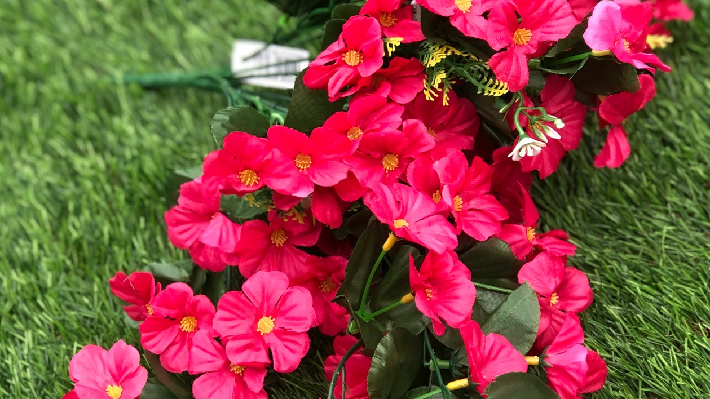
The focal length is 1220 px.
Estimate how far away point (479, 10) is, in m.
0.60
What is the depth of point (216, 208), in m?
0.63
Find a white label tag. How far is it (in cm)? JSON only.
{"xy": [267, 63], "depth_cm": 79.0}
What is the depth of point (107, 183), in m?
0.79
